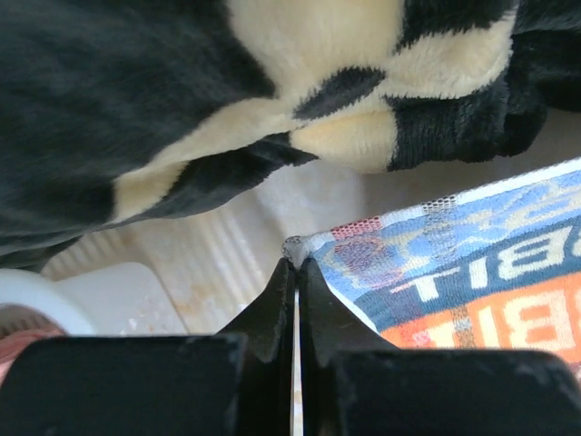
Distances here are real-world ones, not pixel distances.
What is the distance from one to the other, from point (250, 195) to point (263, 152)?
3.42 inches

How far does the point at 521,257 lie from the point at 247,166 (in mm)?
127

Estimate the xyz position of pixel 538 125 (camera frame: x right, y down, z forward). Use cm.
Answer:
(8.9, -3.3, 13.8)

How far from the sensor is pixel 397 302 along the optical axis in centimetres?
19.0

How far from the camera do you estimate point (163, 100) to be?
0.077m

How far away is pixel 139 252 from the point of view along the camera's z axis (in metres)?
0.256

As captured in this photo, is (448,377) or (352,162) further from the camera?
(352,162)

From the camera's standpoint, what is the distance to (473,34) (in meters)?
0.081

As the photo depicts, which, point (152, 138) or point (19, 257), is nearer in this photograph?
point (152, 138)

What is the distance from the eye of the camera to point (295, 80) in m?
0.084

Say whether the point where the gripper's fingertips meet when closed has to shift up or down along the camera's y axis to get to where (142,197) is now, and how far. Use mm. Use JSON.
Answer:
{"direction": "up", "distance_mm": 25}

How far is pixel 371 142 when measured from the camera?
0.438 feet

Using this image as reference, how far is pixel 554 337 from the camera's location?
0.198 meters

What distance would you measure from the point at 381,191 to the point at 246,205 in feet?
0.259

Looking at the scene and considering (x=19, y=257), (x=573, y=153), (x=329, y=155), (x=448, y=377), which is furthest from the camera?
(x=573, y=153)

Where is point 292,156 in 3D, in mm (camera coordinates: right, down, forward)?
(1, -24, 152)

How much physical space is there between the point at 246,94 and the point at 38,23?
3.9cm

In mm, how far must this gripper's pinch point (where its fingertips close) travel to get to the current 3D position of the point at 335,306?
53

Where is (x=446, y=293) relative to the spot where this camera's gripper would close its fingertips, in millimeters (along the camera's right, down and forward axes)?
(71, 17, 36)

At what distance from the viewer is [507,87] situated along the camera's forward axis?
11.9 cm

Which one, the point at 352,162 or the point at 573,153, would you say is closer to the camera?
the point at 352,162

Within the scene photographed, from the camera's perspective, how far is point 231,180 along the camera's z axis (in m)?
0.150

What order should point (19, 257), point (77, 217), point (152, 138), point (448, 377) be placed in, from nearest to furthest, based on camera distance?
point (448, 377) < point (152, 138) < point (77, 217) < point (19, 257)

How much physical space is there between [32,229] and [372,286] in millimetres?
135

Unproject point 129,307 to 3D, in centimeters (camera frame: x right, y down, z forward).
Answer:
(-8.5, 4.7, 20.9)

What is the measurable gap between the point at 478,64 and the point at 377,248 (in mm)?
83

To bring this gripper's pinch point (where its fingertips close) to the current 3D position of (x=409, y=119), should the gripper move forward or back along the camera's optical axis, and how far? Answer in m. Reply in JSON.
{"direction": "back", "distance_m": 0.024}
